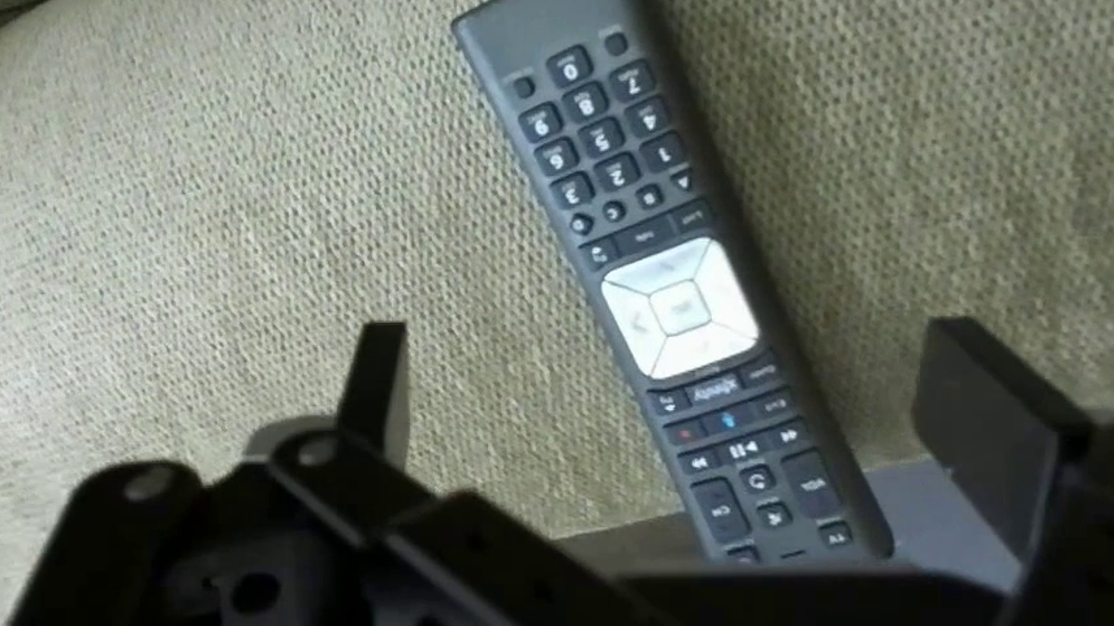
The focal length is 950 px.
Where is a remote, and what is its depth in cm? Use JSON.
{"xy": [566, 44], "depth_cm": 23.3}
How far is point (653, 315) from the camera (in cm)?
24.8
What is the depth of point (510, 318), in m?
0.277
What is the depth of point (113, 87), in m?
0.325
